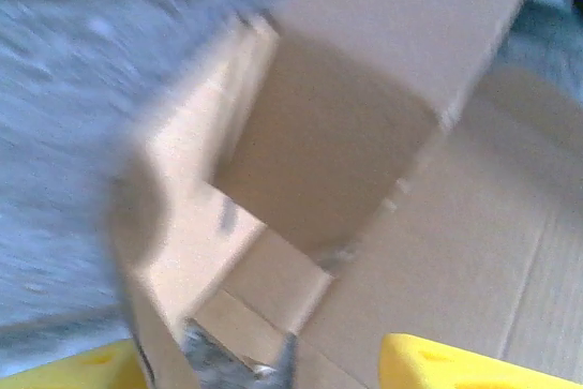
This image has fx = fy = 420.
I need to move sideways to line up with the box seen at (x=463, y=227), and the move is 0.134 meters right.
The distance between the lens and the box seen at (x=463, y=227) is 0.281 meters.
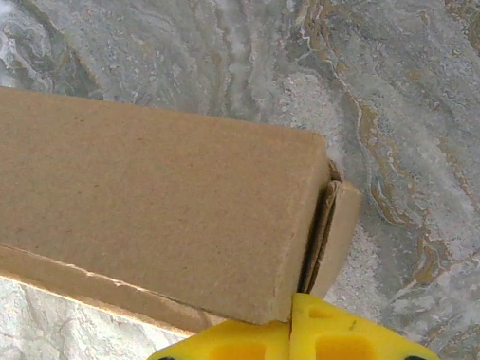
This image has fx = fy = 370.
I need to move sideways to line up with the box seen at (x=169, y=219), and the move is 0.027 meters left.
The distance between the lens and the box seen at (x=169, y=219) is 0.084 meters.
